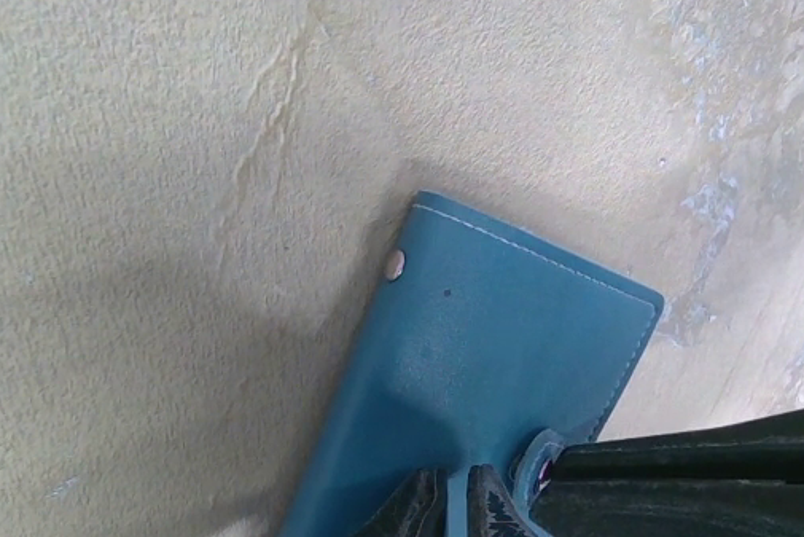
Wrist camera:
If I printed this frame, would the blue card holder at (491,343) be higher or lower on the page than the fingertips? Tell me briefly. In the frame, the blue card holder at (491,343) appears higher than the fingertips.
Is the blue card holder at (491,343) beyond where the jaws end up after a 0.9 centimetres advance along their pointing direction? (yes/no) yes
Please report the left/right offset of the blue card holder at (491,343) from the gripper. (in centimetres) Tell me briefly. 0.8 centimetres to the right, roughly.
